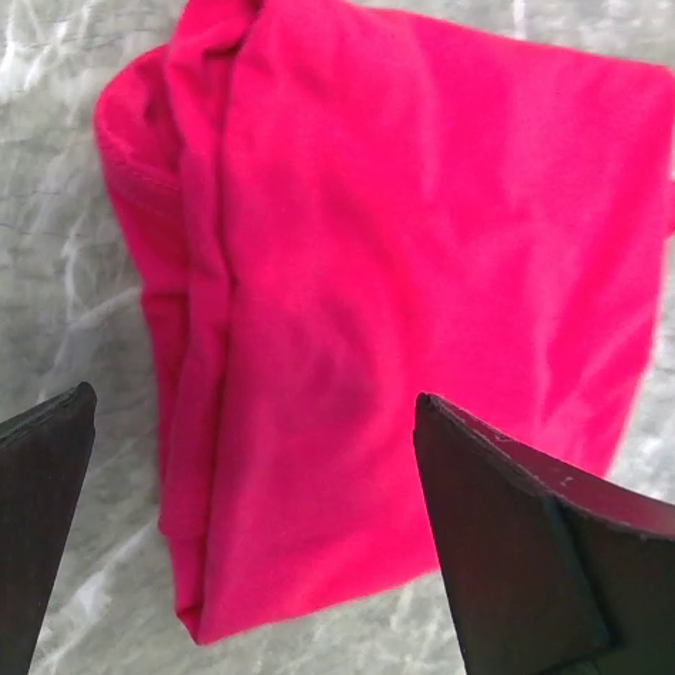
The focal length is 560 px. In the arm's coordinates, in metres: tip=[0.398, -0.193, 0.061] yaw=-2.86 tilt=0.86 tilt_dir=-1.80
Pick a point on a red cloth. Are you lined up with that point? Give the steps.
Red cloth: pixel (379, 205)
Where the gripper would land if it went straight down: (230, 391)
Offset right in the picture ≈ 0.053 m
Offset up in the picture ≈ 0.054 m
Picture right, in the arm's axes = (cos(yaw), sin(yaw)) = (cos(-2.86), sin(-2.86)) = (-0.961, -0.278)
Picture up, in the arm's axes = (-sin(yaw), cos(yaw)) = (0.278, -0.961)
Move = offset right · picture right + offset up · picture up = 0.053 · (-0.961, -0.278) + 0.054 · (0.278, -0.961) = (-0.036, -0.067) m
Target = tip + move = (0.398, -0.193) + (-0.036, -0.067) = (0.362, -0.260) m
Distance to move = √((-0.036)² + (-0.067)²) = 0.076 m
Lined up (within 0.02 m)? 0.076 ≥ 0.02, so no
